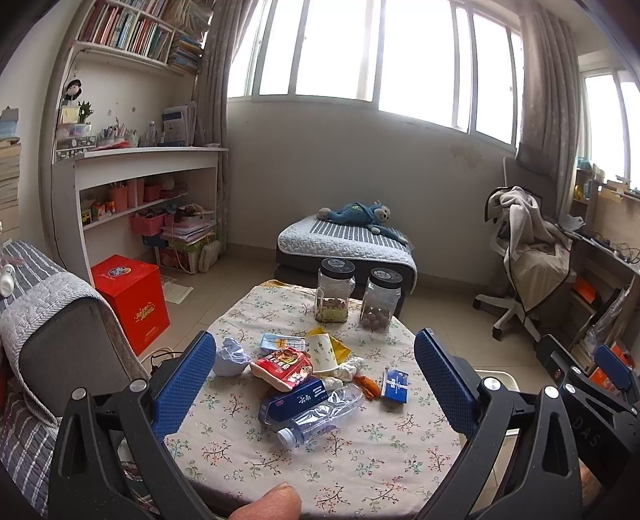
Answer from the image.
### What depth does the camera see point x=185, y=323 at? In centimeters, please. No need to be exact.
97 centimeters.

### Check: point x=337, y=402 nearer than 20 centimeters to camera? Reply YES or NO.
NO.

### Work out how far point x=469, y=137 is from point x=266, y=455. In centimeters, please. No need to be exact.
174 centimeters.

